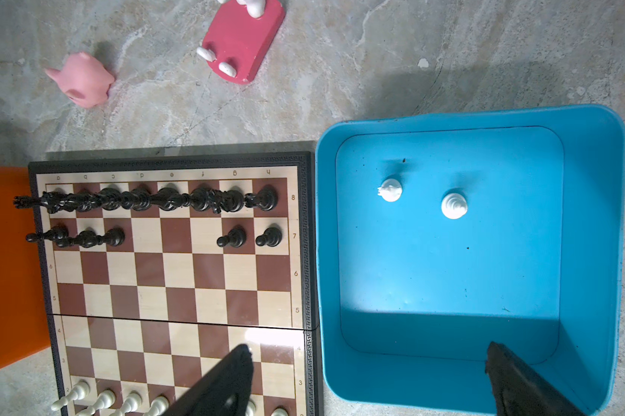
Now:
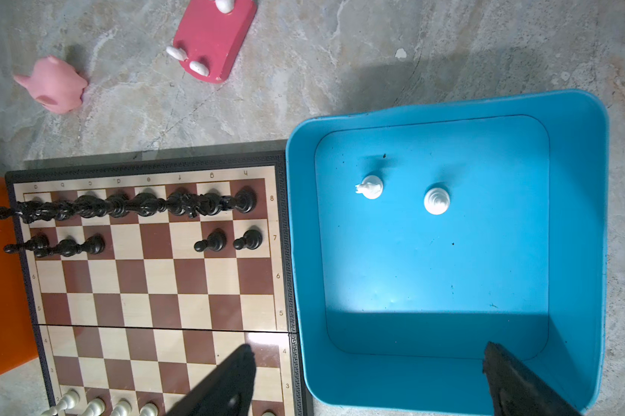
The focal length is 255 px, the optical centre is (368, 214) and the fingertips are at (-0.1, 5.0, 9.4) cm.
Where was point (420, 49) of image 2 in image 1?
[442, 60]
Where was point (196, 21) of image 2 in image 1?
[227, 24]
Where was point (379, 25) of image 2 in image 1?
[403, 35]
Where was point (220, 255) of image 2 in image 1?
[239, 251]
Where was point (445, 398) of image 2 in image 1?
[452, 397]
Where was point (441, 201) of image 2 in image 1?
[460, 206]
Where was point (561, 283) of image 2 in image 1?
[573, 289]
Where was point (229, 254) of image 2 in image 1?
[248, 250]
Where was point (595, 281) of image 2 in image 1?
[609, 287]
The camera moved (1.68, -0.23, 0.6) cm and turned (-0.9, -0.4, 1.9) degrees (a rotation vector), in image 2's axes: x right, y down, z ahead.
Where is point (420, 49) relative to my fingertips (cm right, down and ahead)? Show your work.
In image 1: (442, 60)
Lens distortion: small
With the camera's turn undone = (442, 60) rotated by (0.9, 0.4, -1.9) degrees = (439, 52)
Disparity in x = 439 − 420 = 19 px
Pixels from centre = 439 − 368 = 71 px
Depth = (focal length × move right − pixels from centre × move ahead) ÷ disparity = (255 × 1.68 − 71 × 0.6) ÷ 19 = (428.4 − 42.6) ÷ 19 = 385.8 ÷ 19 = 20.3 cm
Right of the camera ≈ 4.2 cm
Down from the camera ≈ -12.3 cm
Offset = (right, down, depth) − fingertips = (4.2, -12.3, 20.3) − (-0.1, 5.0, 9.4) = (4.3, -17.3, 10.9) cm
If I closed now, would that point be between the fingertips? no
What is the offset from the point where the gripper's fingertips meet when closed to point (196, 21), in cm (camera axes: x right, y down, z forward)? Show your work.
In image 1: (227, 24)
Lens distortion: small
With the camera's turn undone = (227, 24) rotated by (0.9, 0.4, -1.9) degrees = (221, 23)
Disparity in x = 221 − 196 = 25 px
Pixels from centre = 221 − 368 = -147 px
Depth = (focal length × move right − pixels from centre × move ahead) ÷ disparity = (255 × 1.68 − (-147) × 0.6) ÷ 25 = (428.4 − (-88.2)) ÷ 25 = 516.6 ÷ 25 = 20.7 cm
Right of the camera ≈ -14.1 cm
Down from the camera ≈ -14.8 cm
Offset = (right, down, depth) − fingertips = (-14.1, -14.8, 20.7) − (-0.1, 5.0, 9.4) = (-14.0, -19.8, 11.3) cm
If I closed now, would that point be between the fingertips? no
